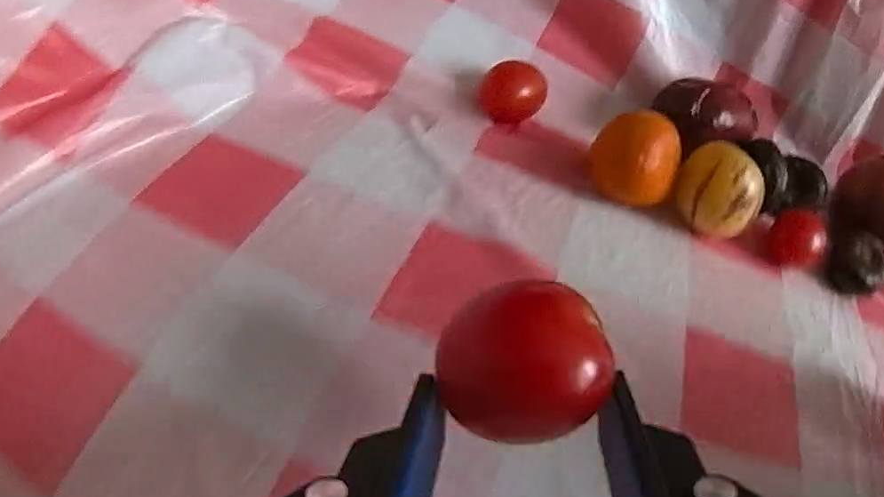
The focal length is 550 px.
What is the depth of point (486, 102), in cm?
27.2
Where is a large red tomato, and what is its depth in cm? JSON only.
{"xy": [524, 360], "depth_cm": 10.2}
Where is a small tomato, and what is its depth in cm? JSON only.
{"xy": [795, 237], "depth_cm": 25.6}
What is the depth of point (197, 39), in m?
0.208
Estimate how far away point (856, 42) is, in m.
0.276
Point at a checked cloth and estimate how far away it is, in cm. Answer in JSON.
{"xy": [171, 169], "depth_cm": 19.3}
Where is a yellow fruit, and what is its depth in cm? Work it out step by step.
Pixel: (720, 188)
Edges: (686, 158), (750, 223)
Span in pixels = √((750 − 686)² + (223 − 158)²) = 91 px
True span ≈ 4.3 cm
Distance from the camera = focal length × true span ÷ span in pixels = 550 × 4.3 ÷ 91 = 26.0 cm
